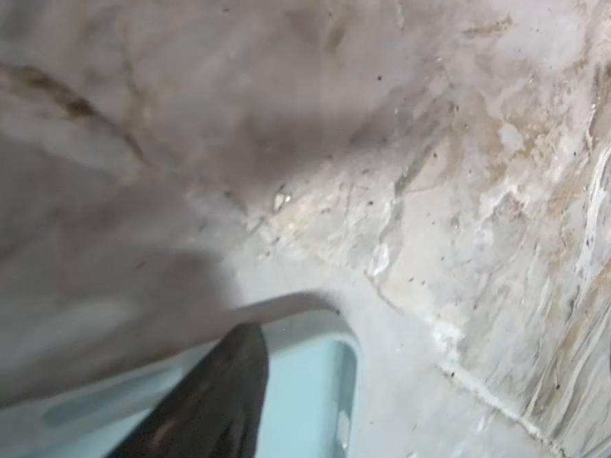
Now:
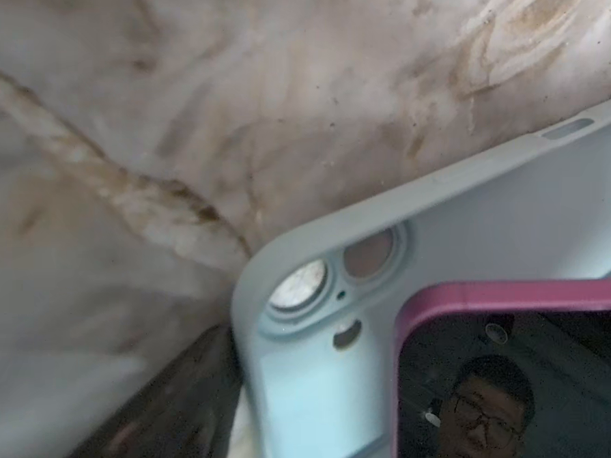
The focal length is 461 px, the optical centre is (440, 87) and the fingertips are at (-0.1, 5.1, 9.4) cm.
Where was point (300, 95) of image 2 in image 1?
out of view
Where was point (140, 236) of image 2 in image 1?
out of view
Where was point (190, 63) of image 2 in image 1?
out of view
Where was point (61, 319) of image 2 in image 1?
out of view
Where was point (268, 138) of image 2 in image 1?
[145, 22]
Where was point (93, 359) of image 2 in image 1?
out of view
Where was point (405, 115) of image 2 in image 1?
[317, 3]
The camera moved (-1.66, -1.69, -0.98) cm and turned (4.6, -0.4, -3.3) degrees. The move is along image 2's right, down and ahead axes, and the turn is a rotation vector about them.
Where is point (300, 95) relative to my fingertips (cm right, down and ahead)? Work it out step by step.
In image 1: out of view, so can't triangulate
Estimated depth ≈ 9.5 cm
Right of the camera = (x − centre x) × depth / focal length = (300 − 440) × 9.5 / 461 = -2.9 cm
Down from the camera = (y − centre y) × depth / focal length = (95 − 87) × 9.5 / 461 = 0.2 cm
Offset = (right, down, depth) − fingertips = (-2.9, 0.2, 9.5) − (-0.1, 5.1, 9.4) = (-2.8, -4.9, 0.1) cm
Between the fingers? no
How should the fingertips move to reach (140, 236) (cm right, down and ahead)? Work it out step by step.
In image 1: out of view, so can't triangulate
Estimated depth ≈ 8.3 cm
Right of the camera ≈ -5.4 cm
Down from the camera ≈ 2.5 cm
Offset = (right, down, depth) − fingertips = (-5.4, 2.5, 8.3) − (-0.1, 5.1, 9.4) = (-5.3, -2.6, -1.1) cm
Between the fingers? no
